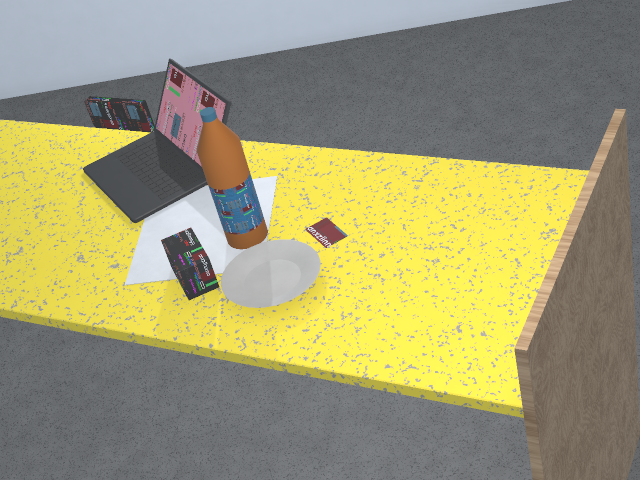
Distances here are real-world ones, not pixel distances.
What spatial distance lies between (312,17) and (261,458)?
2.211 meters

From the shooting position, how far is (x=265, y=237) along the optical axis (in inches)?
89.22

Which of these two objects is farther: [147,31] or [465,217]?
[147,31]

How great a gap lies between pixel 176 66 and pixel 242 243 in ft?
1.872

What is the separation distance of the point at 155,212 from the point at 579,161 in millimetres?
1691

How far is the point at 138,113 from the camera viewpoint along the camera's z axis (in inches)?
155.85

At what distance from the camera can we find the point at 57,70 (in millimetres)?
4700

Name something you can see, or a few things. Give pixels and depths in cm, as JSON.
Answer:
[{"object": "card", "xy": [326, 232], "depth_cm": 223.9}, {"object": "bottle", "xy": [230, 183], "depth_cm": 215.1}]

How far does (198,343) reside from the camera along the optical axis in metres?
2.059

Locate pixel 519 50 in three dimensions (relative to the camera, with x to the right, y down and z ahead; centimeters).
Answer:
(76.8, -72.9, 420.1)

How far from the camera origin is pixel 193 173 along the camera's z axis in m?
2.493

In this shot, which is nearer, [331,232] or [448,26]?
[331,232]

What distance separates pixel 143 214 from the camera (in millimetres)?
2410

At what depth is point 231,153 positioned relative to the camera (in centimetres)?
211.7

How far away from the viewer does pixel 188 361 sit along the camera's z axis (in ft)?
10.595

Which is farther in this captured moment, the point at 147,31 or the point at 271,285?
the point at 147,31

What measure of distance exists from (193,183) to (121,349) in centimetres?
103.7

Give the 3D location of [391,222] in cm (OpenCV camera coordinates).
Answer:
(14.5, -3.6, 222.1)
